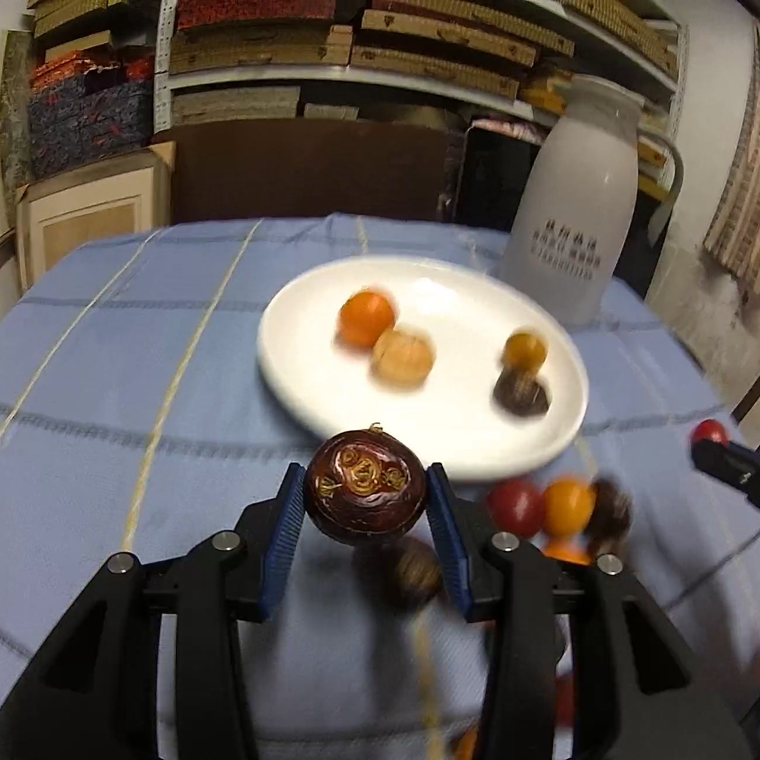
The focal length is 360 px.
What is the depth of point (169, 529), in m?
0.168
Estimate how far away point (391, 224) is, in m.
0.531
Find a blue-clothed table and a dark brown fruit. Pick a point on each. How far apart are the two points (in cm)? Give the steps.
Blue-clothed table: pixel (78, 410), depth ≈ 21.2 cm
Dark brown fruit: pixel (365, 494), depth ≈ 10.8 cm
Offset in the image plane ≈ 22.1 cm
Depth offset = 21.2 − 10.8 = 10.4 cm
Straight-line distance = √(offset in the image plane² + depth offset²) = √(22.1² + 10.4²) = 24.4 cm
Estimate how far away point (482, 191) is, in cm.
96.9
